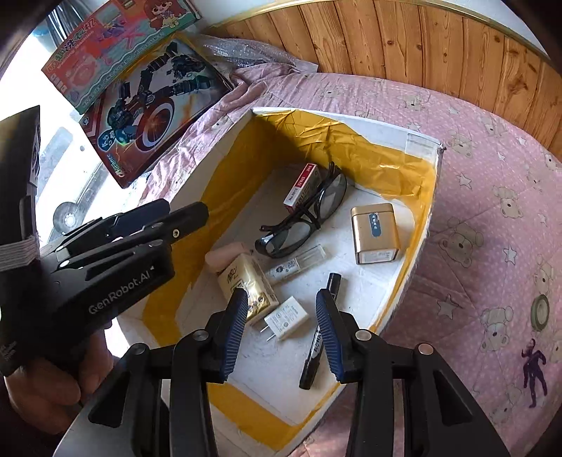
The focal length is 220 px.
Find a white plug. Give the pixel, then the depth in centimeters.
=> <286, 318>, 22 centimeters
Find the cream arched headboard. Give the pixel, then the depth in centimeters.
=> This photo doesn't show any cream arched headboard.
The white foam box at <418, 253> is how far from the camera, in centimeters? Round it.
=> roughly 11 centimeters
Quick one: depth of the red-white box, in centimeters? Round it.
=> roughly 26 centimeters
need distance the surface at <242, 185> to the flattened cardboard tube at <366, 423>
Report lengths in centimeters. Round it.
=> I can't see the flattened cardboard tube here.
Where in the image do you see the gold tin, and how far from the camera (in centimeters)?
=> <374, 233>, 20 centimeters
